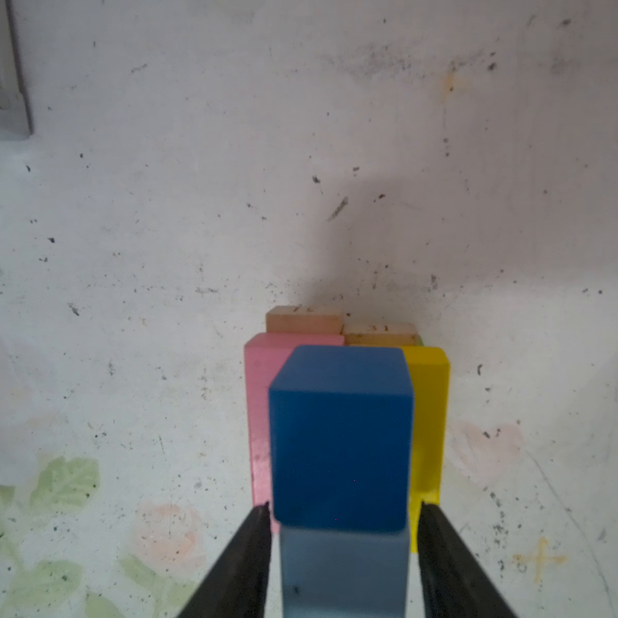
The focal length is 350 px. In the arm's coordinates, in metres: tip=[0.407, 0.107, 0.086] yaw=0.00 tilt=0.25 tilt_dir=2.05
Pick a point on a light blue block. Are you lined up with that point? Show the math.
Light blue block: at (344, 572)
Where the gripper would land: (341, 525)
Offset right in the picture ≈ 0.003 m
Offset up in the picture ≈ 0.004 m
Picture right, in the arm's axes = (cos(yaw), sin(yaw)) = (cos(0.00), sin(0.00)) = (1.000, 0.000)
Picture up, in the arm's axes = (-sin(yaw), cos(yaw)) = (0.000, 1.000)
Move = offset right × picture right + offset up × picture up = 0.003 × (1.000, 0.000) + 0.004 × (0.000, 1.000) = (0.003, 0.004) m
Goal = tip + move = (0.407, 0.107) + (0.003, 0.004) = (0.410, 0.111) m
Distance to move = √(0.003² + 0.004²) = 0.005 m
Lined up (within 0.02 m)? 0.005 < 0.02, so yes
